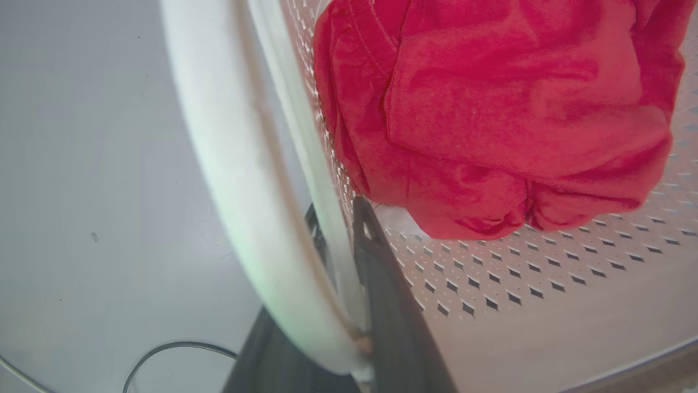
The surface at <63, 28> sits 0.303 meters from the camera.
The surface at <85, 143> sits 0.308 meters from the camera.
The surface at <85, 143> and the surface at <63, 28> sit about 0.146 meters from each other.
